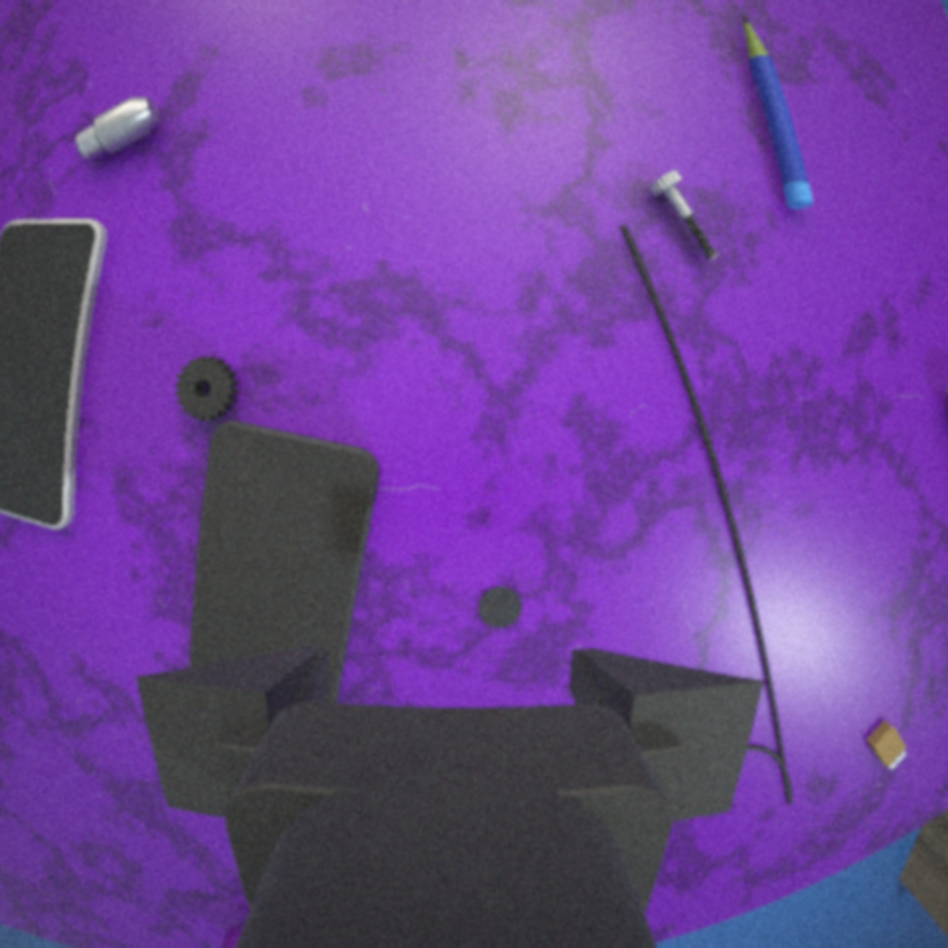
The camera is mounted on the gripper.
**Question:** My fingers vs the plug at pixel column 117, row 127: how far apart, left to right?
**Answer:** Left 0.143 m

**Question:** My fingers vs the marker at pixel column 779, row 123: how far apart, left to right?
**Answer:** Right 0.150 m

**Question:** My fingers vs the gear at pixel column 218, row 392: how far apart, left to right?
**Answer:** Left 0.091 m

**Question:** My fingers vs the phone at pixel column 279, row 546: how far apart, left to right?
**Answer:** Left 0.069 m

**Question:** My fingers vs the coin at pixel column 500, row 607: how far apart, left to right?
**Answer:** Right 0.021 m

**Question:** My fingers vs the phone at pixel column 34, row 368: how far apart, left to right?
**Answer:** Left 0.189 m

